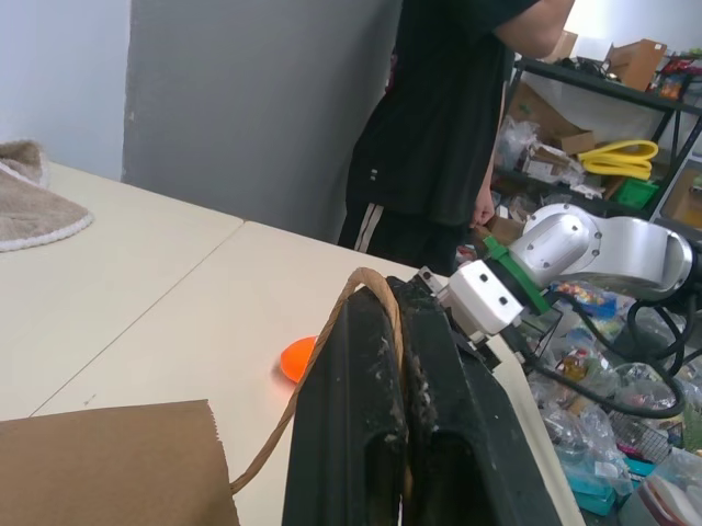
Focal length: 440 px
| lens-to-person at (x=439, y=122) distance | 862 mm |
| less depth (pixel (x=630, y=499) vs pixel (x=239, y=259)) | pixel (x=239, y=259) |
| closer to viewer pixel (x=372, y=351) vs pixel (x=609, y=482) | pixel (x=372, y=351) |
